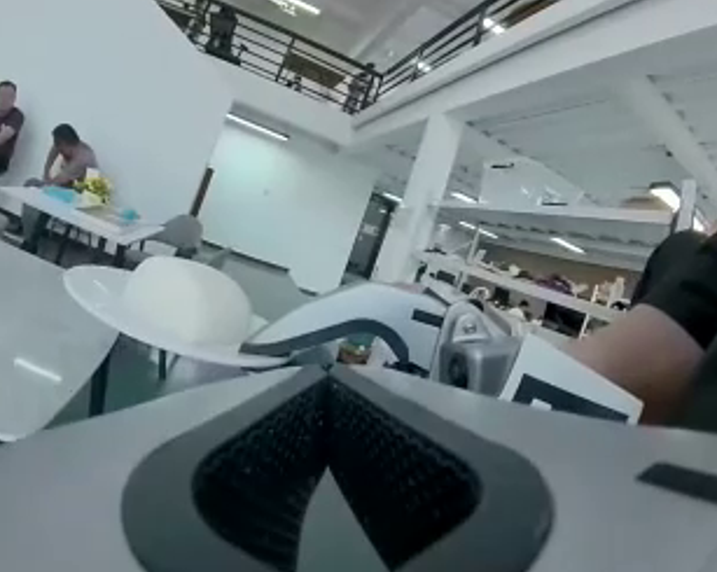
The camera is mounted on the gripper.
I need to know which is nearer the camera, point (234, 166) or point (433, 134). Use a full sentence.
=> Checking point (234, 166) against point (433, 134), the one with less depth is point (433, 134).
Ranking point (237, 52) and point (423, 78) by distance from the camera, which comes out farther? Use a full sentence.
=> Between point (237, 52) and point (423, 78), the one lying at greater depth is point (237, 52).
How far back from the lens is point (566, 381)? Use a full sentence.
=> The estimated depth of point (566, 381) from the camera is 0.15 m.
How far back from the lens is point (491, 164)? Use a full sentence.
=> The camera is separated from point (491, 164) by 2.09 m.
